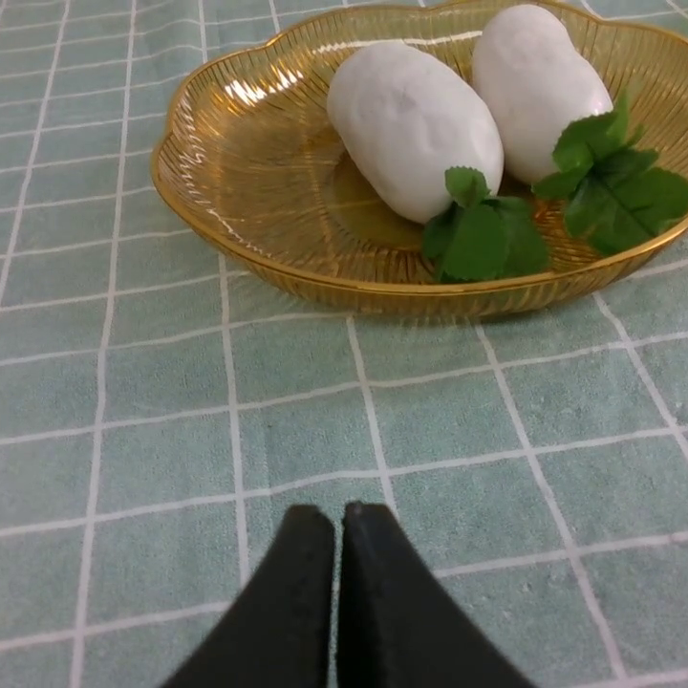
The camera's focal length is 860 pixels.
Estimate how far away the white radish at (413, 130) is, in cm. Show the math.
True size ≈ 5.6 cm
Opposite edges: (359, 169), (472, 89)
Size in pixels = sqrt((472 - 359)^2 + (169 - 89)^2) = 138 px
Depth = focal length * true size / size in pixels = 860 * 5.6 / 138 = 34.9 cm
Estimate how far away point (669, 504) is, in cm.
25.6
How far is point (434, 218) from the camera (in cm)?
34.7
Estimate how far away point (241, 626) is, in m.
0.084
